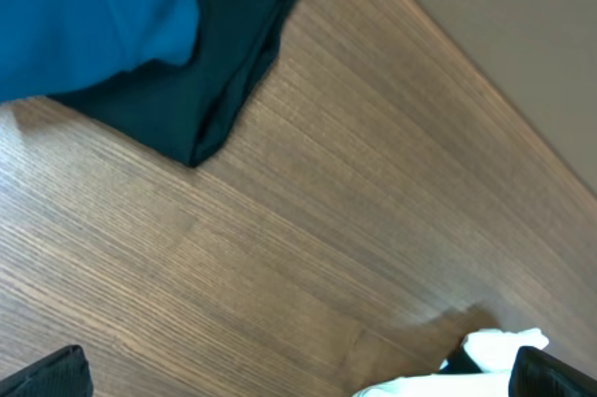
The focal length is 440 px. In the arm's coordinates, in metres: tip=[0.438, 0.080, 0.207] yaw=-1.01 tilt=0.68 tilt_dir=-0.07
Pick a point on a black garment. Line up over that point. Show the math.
Black garment: pixel (171, 105)
Going straight down, the gripper lands at: (160, 286)
Offset right in the picture ≈ -0.003 m
Offset up in the picture ≈ 0.112 m
Picture right, in the arm's axes = (cos(yaw), sin(yaw)) = (cos(-1.01), sin(-1.01)) = (0.532, -0.847)
Picture up, in the arm's axes = (-sin(yaw), cos(yaw)) = (0.847, 0.532)
Move = offset right × picture right + offset up × picture up = -0.003 × (0.532, -0.847) + 0.112 × (0.847, 0.532) = (0.093, 0.062) m
New position = tip + move = (0.438, 0.080) + (0.093, 0.062) = (0.531, 0.142) m
Length of the move = √(0.093² + 0.062²) = 0.112 m
Already lined up (within 0.02 m)? 0.112 ≥ 0.02, so no
